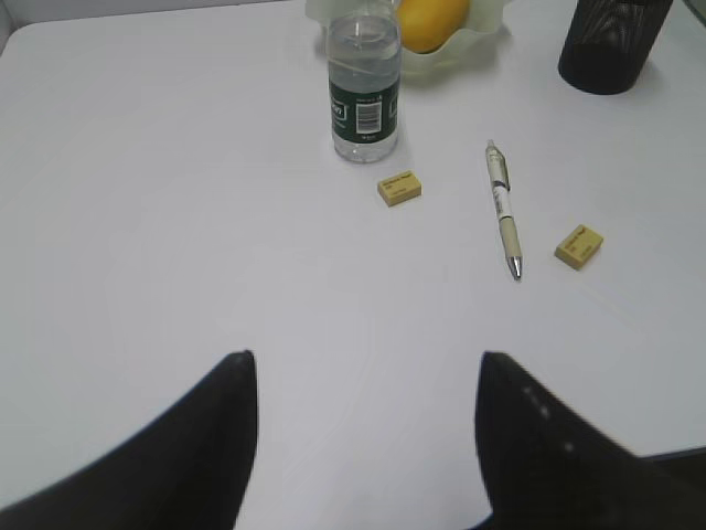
If a scanner read the photo column by column starting from the left, which would it reach first: the bottle at (364,43) or the eraser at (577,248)?
the bottle

Splitting the picture with one vertical line so the bottle at (364,43) and the eraser land on different sides, which side gets the bottle at (364,43): right or left?
left

Suppose the image is rotated 180 degrees. Which of the eraser or the bottle at (364,43) would end up nearer the top edge?
the eraser

